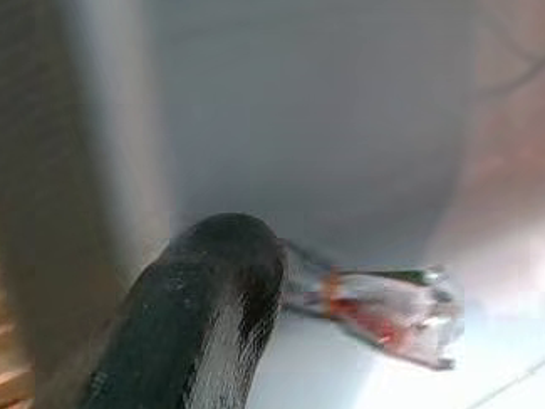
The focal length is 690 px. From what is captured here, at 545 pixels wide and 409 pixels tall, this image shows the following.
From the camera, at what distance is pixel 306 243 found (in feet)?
1.35

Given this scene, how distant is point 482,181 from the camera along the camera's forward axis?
0.47 m

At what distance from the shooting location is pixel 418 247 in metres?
0.41

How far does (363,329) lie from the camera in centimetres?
33.5

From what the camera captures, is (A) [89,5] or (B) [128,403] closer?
(B) [128,403]

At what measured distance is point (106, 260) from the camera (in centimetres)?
14.0

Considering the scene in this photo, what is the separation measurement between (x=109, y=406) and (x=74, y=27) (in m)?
0.08

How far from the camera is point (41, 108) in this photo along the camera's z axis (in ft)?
0.40

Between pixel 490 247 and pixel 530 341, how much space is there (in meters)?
0.09

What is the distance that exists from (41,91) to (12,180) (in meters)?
0.02

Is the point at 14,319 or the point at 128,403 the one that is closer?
the point at 128,403

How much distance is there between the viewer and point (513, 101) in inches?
19.06

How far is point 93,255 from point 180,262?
60 mm

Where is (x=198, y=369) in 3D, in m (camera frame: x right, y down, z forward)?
(-0.007, 0.016, 0.067)

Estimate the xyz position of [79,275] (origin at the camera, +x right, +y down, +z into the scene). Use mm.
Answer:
(-37, 14, 140)

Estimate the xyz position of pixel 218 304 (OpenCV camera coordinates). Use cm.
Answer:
(-0.6, 1.1, 7.4)

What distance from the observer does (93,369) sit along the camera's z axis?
0.216 feet

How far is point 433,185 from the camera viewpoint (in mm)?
468

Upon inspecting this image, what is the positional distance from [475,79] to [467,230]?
0.11 metres

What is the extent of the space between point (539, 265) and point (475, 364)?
9.6 cm
